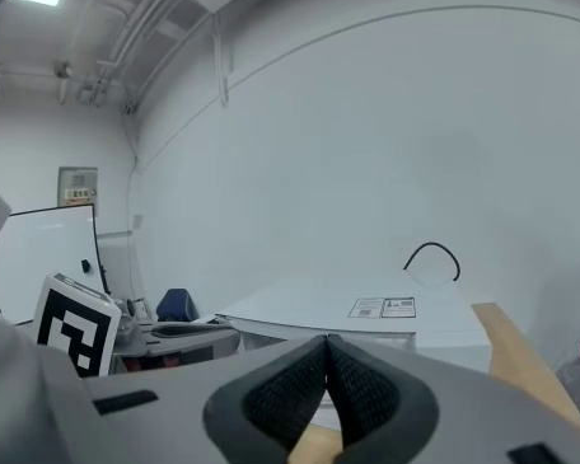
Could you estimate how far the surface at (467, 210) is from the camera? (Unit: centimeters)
49.7 cm

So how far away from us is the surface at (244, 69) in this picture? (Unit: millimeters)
1016 mm

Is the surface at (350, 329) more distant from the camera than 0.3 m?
no

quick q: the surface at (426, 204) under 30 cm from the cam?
no

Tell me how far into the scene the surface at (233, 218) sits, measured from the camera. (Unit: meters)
1.094 m

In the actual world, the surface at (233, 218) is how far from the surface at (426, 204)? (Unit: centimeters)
95.9 cm

